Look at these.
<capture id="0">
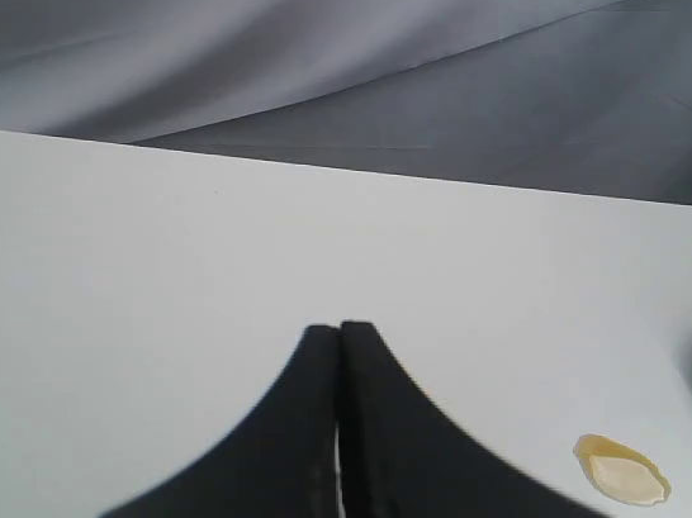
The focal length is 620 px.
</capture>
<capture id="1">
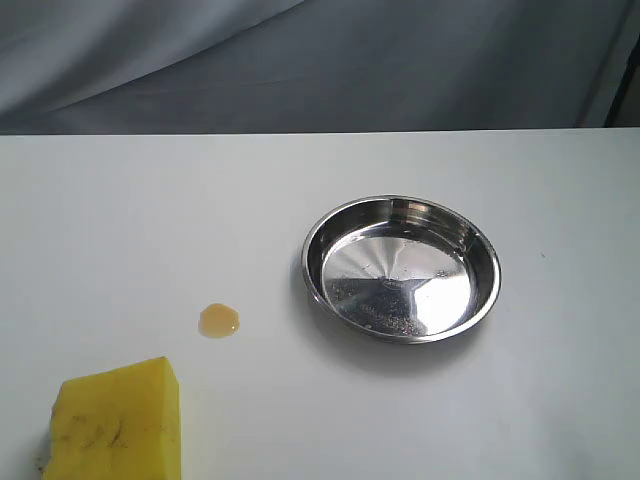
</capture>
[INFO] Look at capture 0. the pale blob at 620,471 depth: 35.6 centimetres
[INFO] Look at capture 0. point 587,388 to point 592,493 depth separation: 6.7 centimetres
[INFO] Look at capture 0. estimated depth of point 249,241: 50.1 centimetres
